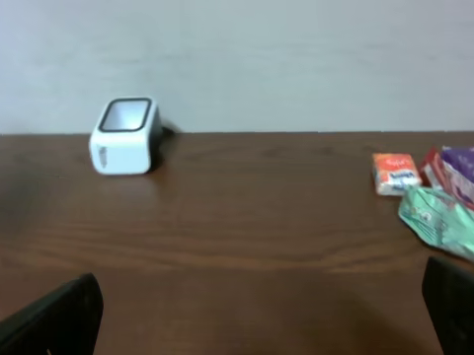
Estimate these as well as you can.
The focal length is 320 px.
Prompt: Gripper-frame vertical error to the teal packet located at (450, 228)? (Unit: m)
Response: down: 0.106 meters

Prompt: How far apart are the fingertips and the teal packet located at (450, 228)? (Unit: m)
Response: 0.296 meters

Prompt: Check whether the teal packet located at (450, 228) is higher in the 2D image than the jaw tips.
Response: yes

